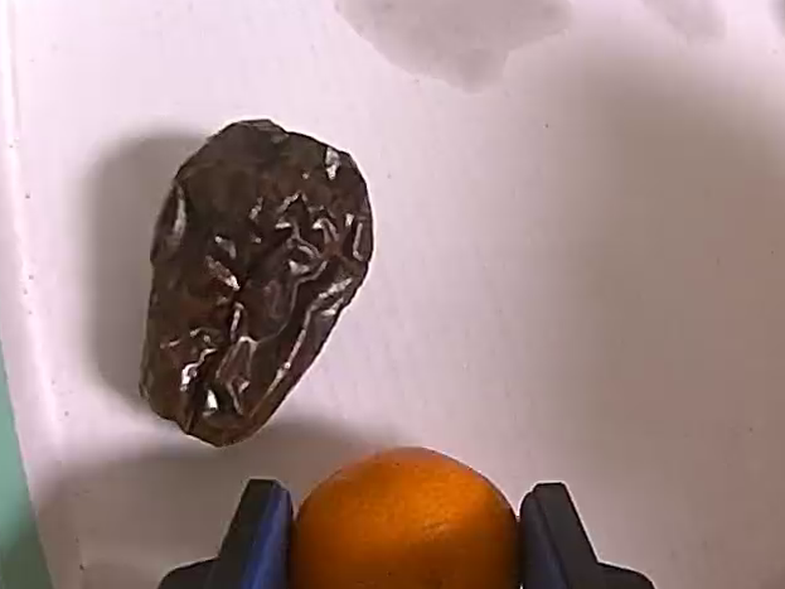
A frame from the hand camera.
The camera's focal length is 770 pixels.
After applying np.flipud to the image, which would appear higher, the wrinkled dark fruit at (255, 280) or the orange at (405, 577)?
the orange
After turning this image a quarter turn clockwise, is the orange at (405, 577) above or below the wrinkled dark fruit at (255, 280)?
below
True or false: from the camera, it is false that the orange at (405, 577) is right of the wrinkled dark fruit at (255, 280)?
false
